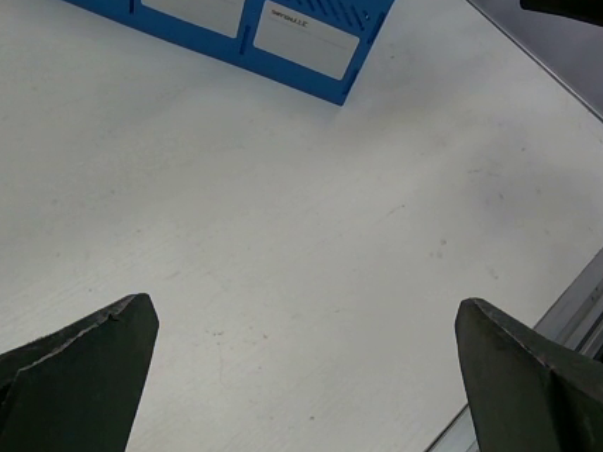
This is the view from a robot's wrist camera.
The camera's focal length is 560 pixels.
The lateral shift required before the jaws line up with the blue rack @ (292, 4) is 0.023 m to the left.
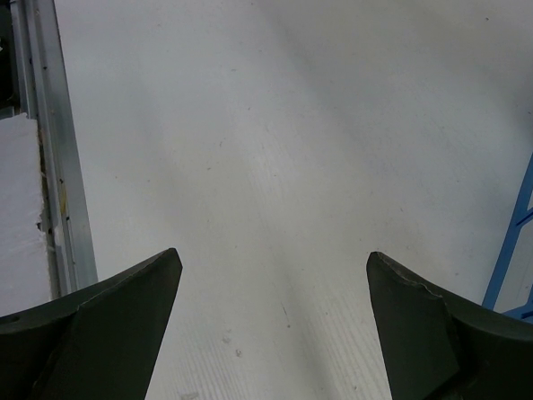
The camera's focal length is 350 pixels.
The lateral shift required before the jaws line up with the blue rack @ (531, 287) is 0.168 m to the right.
